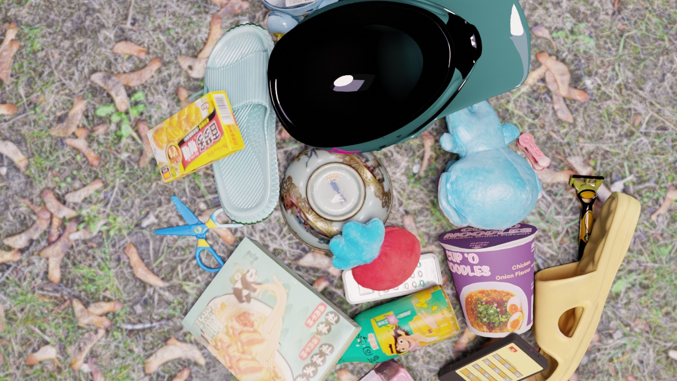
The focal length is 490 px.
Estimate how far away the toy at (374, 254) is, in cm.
60.8
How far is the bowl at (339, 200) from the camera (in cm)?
63.5
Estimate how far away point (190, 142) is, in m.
0.615
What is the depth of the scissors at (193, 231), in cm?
67.2
